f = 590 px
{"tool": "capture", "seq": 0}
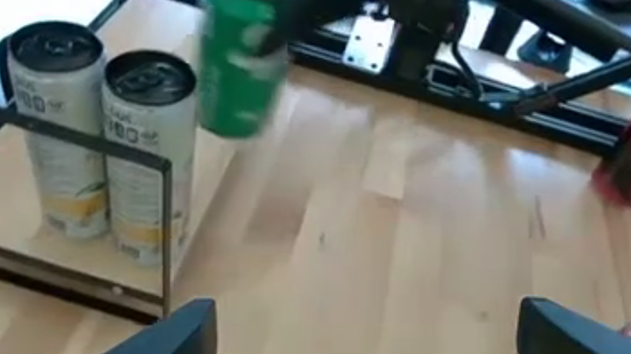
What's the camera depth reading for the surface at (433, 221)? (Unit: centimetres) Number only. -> 60.6
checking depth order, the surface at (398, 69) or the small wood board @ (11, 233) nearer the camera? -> small wood board @ (11, 233)
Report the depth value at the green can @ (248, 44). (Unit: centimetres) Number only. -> 39.6
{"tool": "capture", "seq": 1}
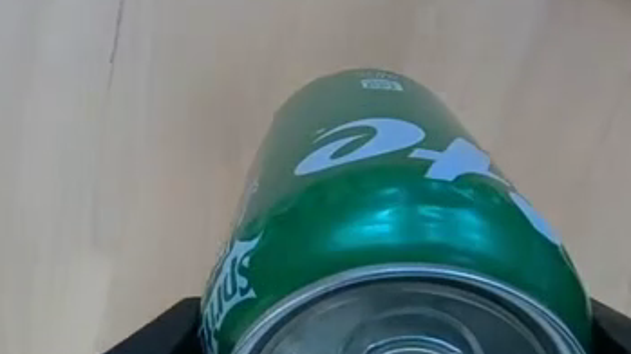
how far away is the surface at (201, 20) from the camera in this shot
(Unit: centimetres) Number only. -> 23.7
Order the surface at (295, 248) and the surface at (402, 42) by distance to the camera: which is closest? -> surface at (295, 248)
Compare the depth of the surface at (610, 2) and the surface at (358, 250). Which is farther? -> surface at (610, 2)
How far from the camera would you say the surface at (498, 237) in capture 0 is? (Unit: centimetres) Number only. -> 61.1
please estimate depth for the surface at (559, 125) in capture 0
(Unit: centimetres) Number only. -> 75.8
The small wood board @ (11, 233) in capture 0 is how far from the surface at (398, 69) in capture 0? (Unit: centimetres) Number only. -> 49.6
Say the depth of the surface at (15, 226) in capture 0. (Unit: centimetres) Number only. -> 44.0
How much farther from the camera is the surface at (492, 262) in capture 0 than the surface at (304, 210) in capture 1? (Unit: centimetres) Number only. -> 50.2
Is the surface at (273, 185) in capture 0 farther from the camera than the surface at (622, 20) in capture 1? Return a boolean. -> True
